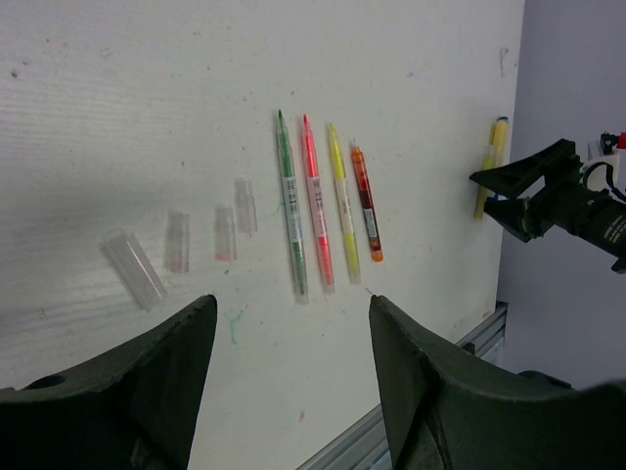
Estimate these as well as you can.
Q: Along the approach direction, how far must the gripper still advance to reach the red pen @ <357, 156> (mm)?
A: Around 191 mm forward.
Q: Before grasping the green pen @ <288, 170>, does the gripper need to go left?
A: yes
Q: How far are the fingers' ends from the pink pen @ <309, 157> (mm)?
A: About 160 mm from the pink pen @ <309, 157>.
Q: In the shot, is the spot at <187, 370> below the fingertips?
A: Yes.
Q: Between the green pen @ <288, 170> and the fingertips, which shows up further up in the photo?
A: In the photo, the green pen @ <288, 170> appears further up.
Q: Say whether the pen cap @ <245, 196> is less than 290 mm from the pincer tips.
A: yes
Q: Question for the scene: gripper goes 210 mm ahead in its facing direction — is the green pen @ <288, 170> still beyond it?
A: no
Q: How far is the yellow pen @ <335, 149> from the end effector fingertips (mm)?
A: It's 185 mm.
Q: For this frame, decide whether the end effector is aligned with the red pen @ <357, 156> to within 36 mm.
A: no
